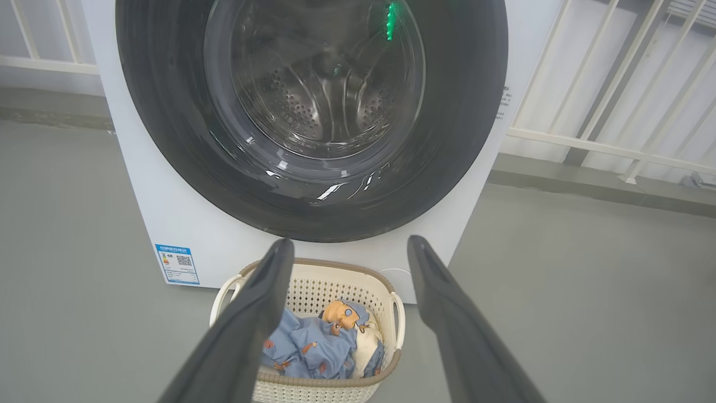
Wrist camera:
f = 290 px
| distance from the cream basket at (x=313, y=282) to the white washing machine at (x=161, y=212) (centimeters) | 29.5 |
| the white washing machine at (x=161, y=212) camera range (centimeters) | 48.8 |
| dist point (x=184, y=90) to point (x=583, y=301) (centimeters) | 98.9 |
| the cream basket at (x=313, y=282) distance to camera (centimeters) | 56.7 |
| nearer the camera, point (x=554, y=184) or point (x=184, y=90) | point (x=184, y=90) |
